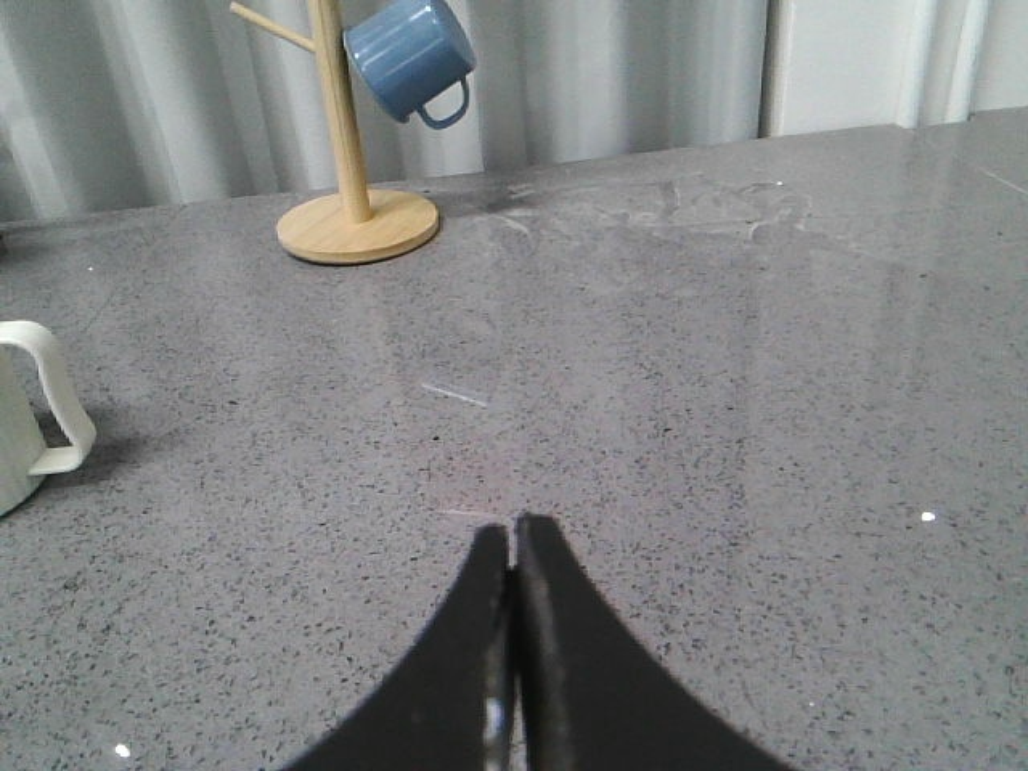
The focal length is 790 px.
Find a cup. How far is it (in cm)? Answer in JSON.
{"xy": [408, 52], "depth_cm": 52.5}
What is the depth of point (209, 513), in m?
0.361
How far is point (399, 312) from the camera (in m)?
0.515
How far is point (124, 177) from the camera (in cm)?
72.8
